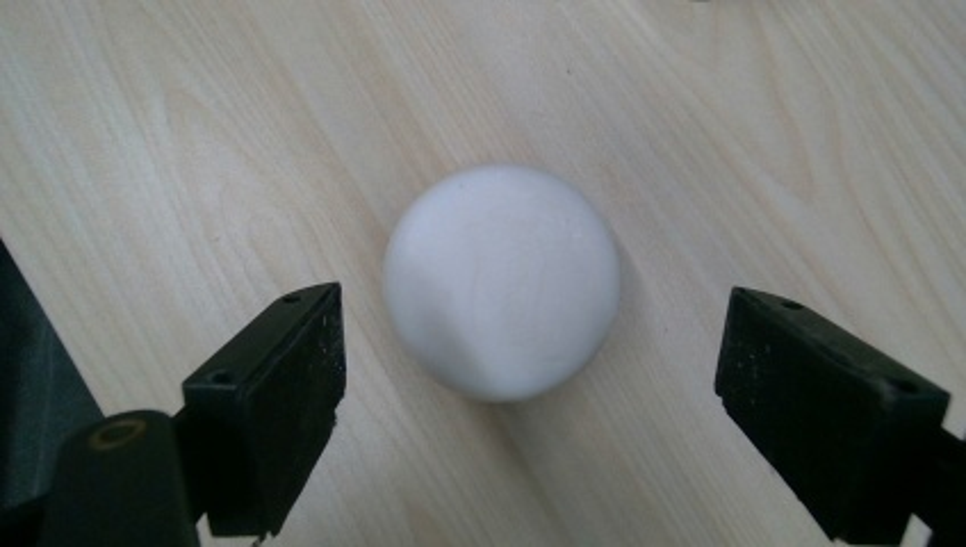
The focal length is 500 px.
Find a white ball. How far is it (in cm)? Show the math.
Location: (504, 281)
Opposite edges: (419, 197), (584, 362)
Span in pixels = √((584 - 419)² + (362 - 197)²) = 233 px
Real span ≈ 6.1 cm
Depth = focal length × real span / span in pixels = 500 × 6.1 / 233 = 13.1 cm
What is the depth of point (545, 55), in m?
0.170
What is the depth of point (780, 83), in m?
0.173
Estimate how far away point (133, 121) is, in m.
0.162
